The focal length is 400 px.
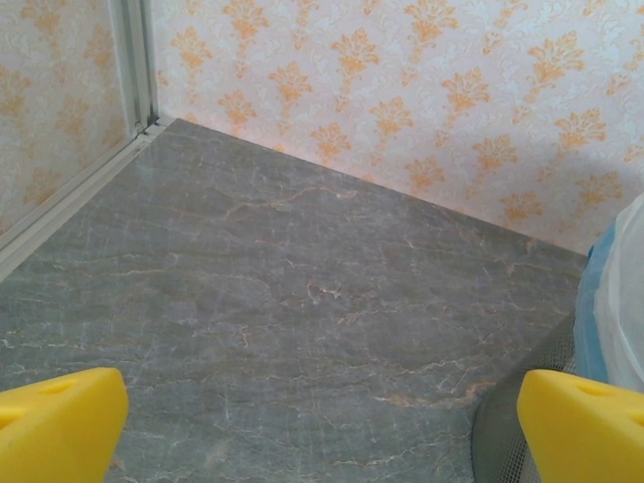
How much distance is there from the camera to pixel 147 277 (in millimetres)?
392

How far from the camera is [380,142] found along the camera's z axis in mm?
547

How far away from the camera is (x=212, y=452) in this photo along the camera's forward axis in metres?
0.301

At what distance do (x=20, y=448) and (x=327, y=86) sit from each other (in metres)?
0.513

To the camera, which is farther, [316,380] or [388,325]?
[388,325]

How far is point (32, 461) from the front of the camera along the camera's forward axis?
0.215 feet

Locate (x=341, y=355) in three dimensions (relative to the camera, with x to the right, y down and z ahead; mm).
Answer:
(24, 109, 380)

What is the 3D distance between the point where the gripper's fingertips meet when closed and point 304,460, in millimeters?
257

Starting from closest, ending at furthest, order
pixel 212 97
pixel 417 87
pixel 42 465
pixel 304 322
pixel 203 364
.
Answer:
pixel 42 465 → pixel 203 364 → pixel 304 322 → pixel 417 87 → pixel 212 97

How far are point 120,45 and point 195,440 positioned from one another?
490 millimetres

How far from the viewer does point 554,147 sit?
1.608 feet

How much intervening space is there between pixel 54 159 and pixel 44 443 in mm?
514

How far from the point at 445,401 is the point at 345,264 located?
0.581ft

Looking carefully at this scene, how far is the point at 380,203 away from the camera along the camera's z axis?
55.1cm

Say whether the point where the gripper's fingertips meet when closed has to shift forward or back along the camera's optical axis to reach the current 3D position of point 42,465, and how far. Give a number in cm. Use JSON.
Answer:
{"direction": "back", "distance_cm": 2.6}

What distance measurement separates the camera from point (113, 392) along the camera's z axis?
8.9cm

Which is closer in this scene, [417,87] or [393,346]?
[393,346]

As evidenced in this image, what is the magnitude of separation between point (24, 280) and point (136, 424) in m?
0.177

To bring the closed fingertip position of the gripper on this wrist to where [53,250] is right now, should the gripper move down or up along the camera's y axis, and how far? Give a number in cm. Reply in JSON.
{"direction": "up", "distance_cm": 2.7}

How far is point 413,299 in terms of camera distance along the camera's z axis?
1.464ft

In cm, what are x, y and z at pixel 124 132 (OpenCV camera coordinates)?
(-29.2, -16.7, 59.5)

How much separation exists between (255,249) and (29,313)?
0.216 meters

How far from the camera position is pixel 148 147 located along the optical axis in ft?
1.723

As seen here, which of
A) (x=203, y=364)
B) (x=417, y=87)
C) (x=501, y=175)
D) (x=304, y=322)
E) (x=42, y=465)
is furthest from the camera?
(x=501, y=175)

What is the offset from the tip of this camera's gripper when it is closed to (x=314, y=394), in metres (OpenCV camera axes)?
(-0.004, 0.100, 0.255)

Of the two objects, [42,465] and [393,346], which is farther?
[393,346]

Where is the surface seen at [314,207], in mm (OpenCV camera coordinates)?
(-3, -45, 515)
